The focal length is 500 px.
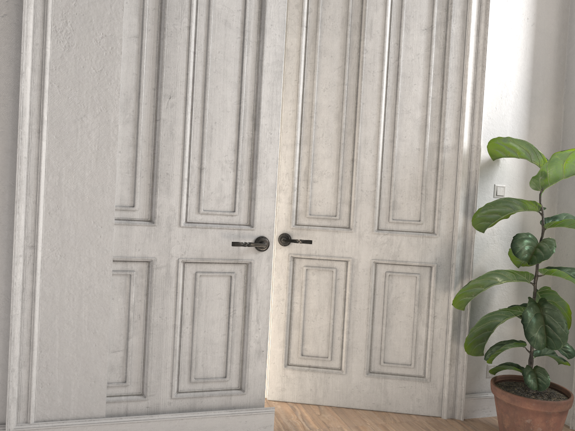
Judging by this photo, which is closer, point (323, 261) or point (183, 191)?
point (183, 191)

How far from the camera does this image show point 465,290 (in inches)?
104

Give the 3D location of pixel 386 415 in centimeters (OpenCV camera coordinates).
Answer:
(58, 114, 291)

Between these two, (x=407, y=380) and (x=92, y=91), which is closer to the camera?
(x=92, y=91)

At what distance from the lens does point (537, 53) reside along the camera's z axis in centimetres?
299

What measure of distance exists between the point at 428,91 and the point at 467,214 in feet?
2.46

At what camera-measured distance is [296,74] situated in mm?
2975

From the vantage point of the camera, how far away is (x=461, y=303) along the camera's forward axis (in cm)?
268

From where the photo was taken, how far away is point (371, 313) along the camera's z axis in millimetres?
2964

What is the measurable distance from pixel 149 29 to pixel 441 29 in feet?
5.42

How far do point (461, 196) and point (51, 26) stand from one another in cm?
228

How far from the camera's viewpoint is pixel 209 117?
2490 mm

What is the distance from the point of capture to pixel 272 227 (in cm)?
259

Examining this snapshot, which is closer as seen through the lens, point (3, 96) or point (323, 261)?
point (3, 96)

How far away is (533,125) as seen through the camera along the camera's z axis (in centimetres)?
301

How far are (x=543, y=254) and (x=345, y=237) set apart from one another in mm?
1061

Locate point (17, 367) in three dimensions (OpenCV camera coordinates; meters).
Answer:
(-1.21, 0.66, 2.23)

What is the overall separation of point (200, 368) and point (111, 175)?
106 centimetres

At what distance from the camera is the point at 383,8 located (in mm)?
2910

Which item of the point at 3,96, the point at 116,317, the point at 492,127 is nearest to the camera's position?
the point at 3,96

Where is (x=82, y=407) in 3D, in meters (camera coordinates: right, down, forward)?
(-0.96, 0.88, 2.34)

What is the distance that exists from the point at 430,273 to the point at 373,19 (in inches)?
60.2

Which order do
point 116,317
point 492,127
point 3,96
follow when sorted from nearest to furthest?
1. point 3,96
2. point 116,317
3. point 492,127
